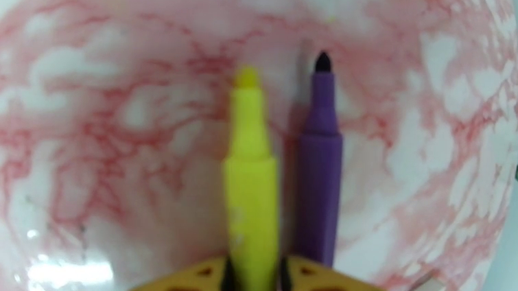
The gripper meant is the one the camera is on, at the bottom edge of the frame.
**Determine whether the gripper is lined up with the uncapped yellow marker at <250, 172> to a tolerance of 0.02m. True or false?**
false

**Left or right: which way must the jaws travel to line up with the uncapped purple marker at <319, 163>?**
right

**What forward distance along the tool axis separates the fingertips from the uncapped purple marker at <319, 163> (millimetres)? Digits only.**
14

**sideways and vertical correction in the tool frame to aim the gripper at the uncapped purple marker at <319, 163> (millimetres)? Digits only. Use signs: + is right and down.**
16, -36

